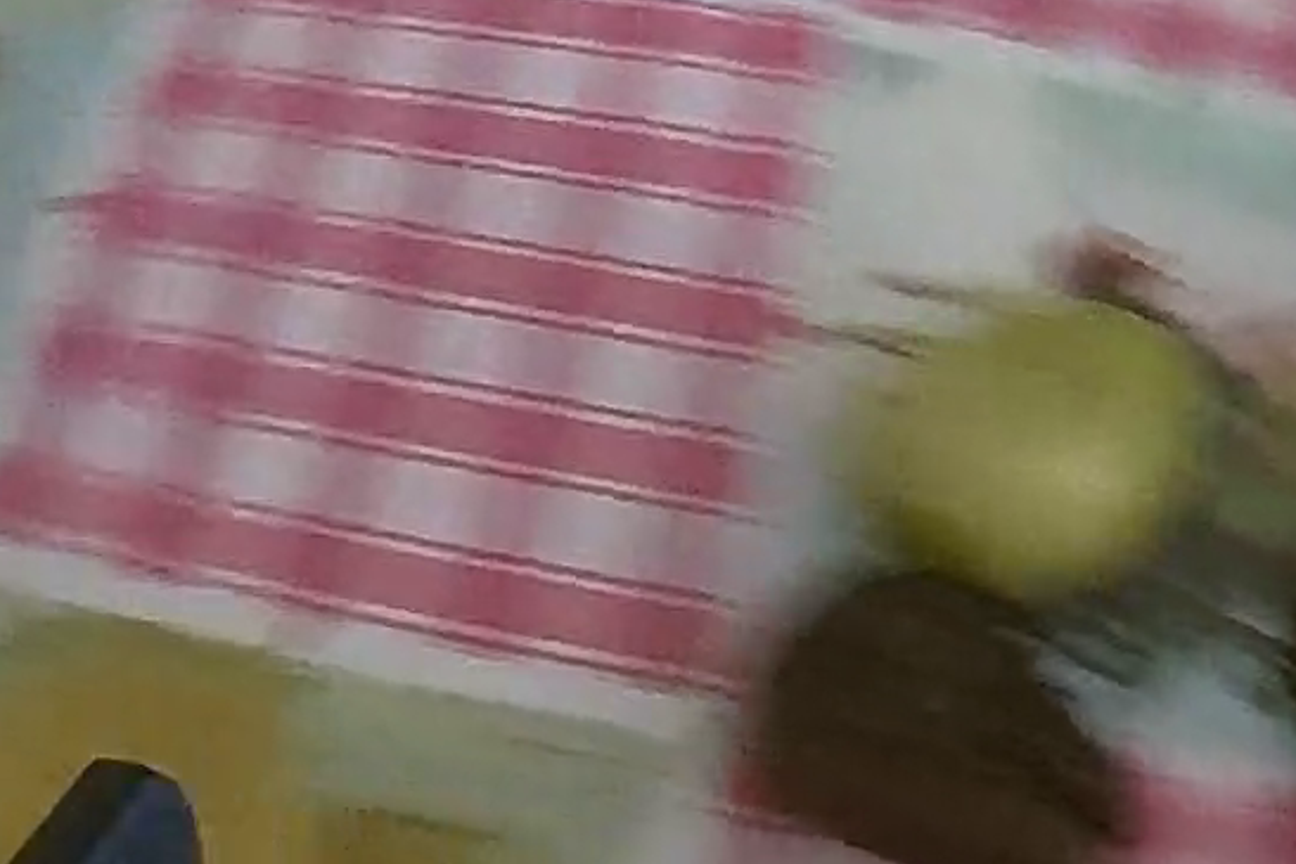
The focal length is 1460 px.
Which way, left or right, should you tell someone standing in front of the camera and facing it to turn so the dark wrinkly fruit near (915, 727) is straight ahead? Answer: left
Someone directly behind the camera, looking where it looks, wants to face the green fruit near (1034, 450). Should they turn left or right? Answer: right
